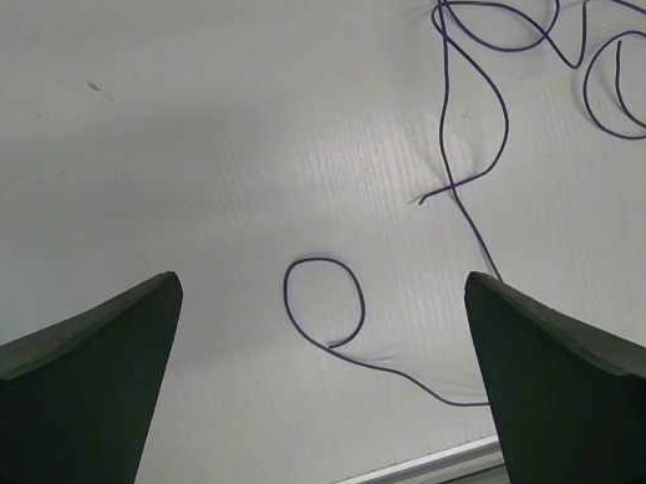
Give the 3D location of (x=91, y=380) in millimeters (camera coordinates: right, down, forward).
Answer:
(-45, 27, 96)

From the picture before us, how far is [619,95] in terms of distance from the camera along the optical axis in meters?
0.30

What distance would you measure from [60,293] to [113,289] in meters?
0.03

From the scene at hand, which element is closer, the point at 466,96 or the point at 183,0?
the point at 183,0

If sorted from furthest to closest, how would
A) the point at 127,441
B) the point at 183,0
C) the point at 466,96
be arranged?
the point at 466,96 > the point at 183,0 > the point at 127,441

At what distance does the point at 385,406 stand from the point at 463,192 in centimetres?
14.5

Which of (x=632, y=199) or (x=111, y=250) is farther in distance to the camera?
(x=632, y=199)

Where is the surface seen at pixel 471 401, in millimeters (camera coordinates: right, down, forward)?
(98, 105, 322)

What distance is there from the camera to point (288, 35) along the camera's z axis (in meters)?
0.28

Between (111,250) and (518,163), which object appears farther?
(518,163)

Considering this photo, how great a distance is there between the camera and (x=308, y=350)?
0.30 m

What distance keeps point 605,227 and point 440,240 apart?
11.3 centimetres

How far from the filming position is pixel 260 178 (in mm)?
286

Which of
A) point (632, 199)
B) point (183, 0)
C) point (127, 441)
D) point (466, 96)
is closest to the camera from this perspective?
point (127, 441)

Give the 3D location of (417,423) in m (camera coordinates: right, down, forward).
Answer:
(0.062, 0.118, 0.320)

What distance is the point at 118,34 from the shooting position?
0.27 m

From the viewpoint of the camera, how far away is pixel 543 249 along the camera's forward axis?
313 millimetres

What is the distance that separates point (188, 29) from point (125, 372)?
0.22 m

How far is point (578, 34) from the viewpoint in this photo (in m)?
0.30

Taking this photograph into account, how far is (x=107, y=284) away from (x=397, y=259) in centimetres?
17.3

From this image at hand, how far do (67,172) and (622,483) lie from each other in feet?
0.93

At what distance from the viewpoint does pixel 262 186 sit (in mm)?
286

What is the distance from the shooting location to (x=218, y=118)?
278mm
